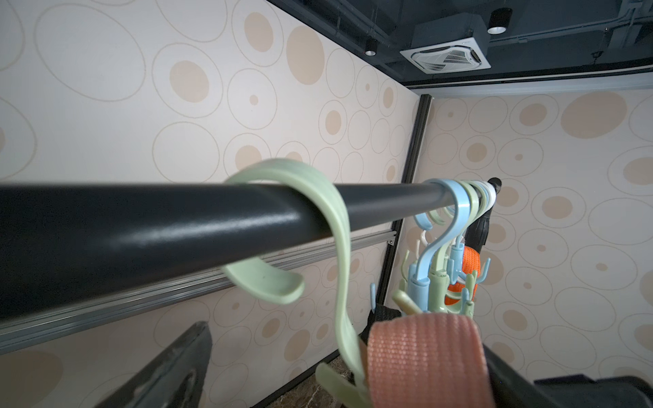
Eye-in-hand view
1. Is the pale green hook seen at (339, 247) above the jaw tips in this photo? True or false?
True.
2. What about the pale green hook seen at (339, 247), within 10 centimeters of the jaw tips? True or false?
True.
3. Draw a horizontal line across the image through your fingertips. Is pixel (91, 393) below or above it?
Below.
